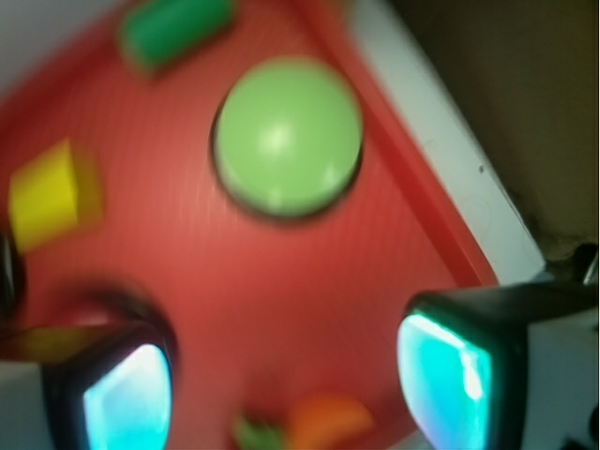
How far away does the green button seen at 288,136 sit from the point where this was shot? From the lens, the green button seen at 288,136 is about 15.4 centimetres away.
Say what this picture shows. It shows a gripper with glowing cyan fingertips over a red tray of small colourful objects.
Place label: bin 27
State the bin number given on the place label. Bin 27
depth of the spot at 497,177 From where the picture was taken, the spot at 497,177 is about 19.6 centimetres away.
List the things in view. Red tray, round light green object, yellow block, green cylinder, orange object, small green object, dark round objects, gripper fingers
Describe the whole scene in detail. A blurry view looks down into a red tray with a pale edge, holding a round light green object with a dark rim, a yellow block, a green cylinder and some orange and green items near the bottom. Two dark gripper fingers with glowing cyan pads reach in from the lower corners. A dark brownish area lies beyond the tray at the upper right.
